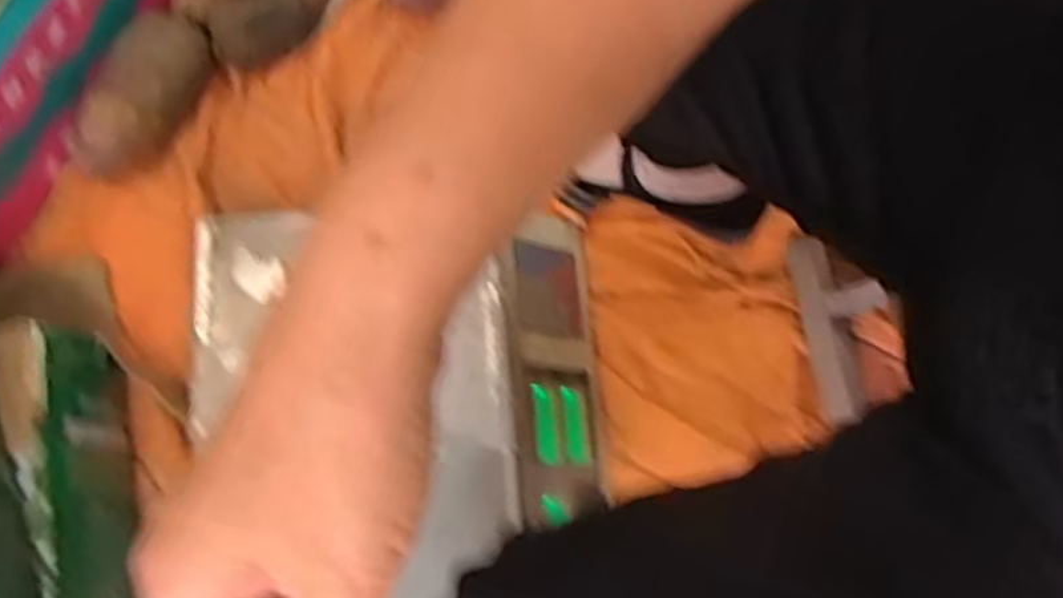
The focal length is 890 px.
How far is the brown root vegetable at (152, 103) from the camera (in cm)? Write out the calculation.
Edges: (189, 17), (89, 173)
Real size ≈ 16.1 cm
Apparent size = √((189 − 89)² + (173 − 17)²) = 185 px
Depth = focal length × real size / apparent size = 890 × 16.1 / 185 = 77.5 cm
